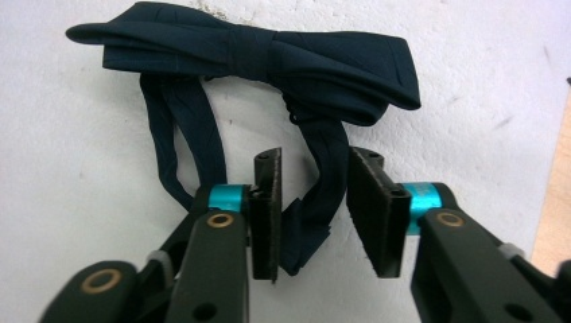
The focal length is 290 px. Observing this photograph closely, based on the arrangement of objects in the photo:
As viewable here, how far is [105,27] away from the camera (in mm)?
91

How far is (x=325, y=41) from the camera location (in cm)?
10.6

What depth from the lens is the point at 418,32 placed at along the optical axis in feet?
0.451

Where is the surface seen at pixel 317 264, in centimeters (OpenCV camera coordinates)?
(1.2, 4.0, 11.4)

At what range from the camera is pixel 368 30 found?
138 millimetres

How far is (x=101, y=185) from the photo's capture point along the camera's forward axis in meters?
0.121

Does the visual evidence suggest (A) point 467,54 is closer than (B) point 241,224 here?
No

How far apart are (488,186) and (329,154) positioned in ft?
0.242

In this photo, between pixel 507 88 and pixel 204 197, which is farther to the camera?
pixel 507 88

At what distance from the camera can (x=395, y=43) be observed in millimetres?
111

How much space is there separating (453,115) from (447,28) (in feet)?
0.144

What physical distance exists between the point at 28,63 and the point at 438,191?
0.175 meters

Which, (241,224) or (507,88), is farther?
(507,88)

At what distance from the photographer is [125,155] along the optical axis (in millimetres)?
123

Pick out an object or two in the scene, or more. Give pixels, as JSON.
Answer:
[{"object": "dark navy bow tie", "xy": [270, 57]}]

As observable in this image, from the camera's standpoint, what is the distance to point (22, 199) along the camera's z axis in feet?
0.390

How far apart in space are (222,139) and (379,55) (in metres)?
0.070

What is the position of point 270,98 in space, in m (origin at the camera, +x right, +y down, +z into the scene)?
(-0.007, -0.027, 0.129)
